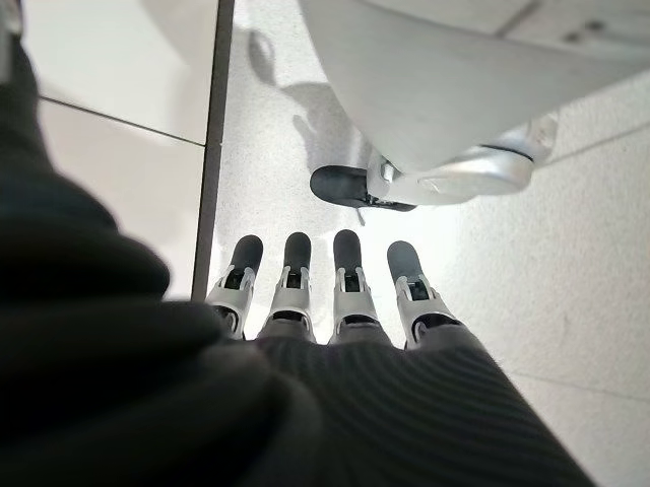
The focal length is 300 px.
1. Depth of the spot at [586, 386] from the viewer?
Around 493 mm.
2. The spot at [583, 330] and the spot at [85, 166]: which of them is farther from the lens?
The spot at [583, 330].
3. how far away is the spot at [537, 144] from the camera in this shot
It's roughly 161 mm from the lens.
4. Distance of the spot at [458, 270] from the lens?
The camera is 521 mm from the spot at [458, 270].
